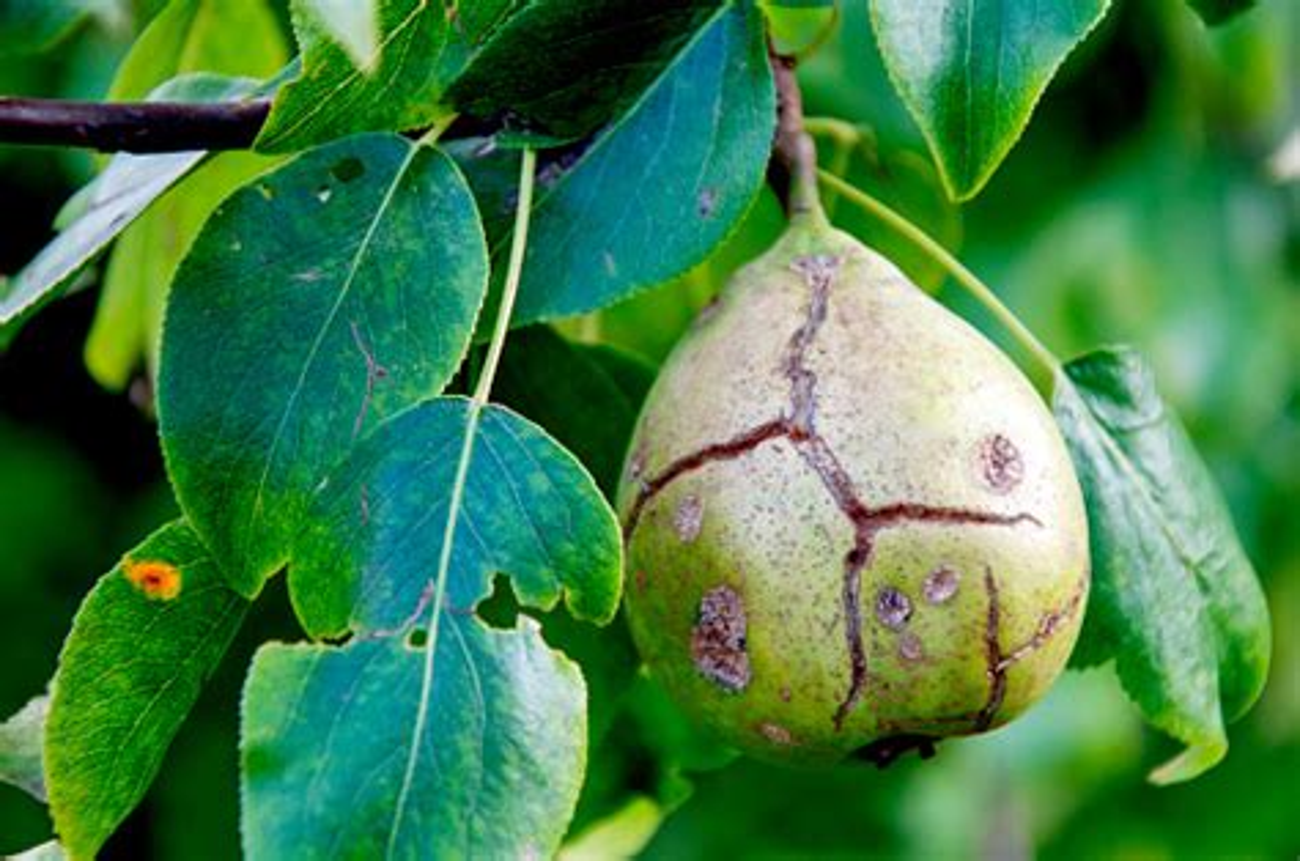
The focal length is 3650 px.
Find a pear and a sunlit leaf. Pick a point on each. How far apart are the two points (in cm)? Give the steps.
Pear: pixel (846, 514), depth ≈ 49.0 cm
Sunlit leaf: pixel (308, 333), depth ≈ 50.9 cm
Offset across the image ≈ 7.8 cm
Depth offset = 50.9 − 49.0 = 1.9 cm
Straight-line distance = √(offset across the image² + depth offset²) = √(7.8² + 1.9²) = 8.0 cm
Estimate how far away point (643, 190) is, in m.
0.54
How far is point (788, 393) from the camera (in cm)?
50.3
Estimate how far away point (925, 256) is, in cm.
62.9
